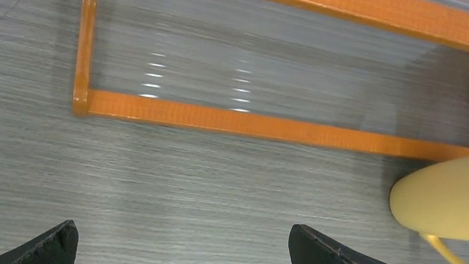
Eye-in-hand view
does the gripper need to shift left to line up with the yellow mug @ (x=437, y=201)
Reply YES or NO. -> NO
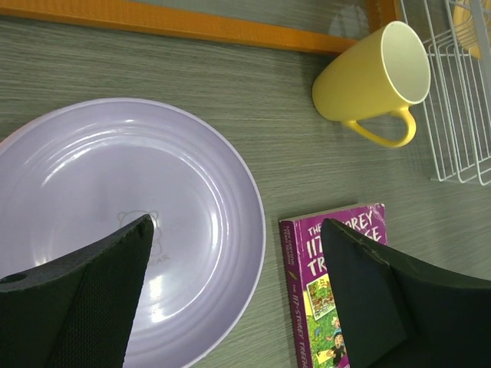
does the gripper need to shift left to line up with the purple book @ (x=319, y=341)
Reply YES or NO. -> NO
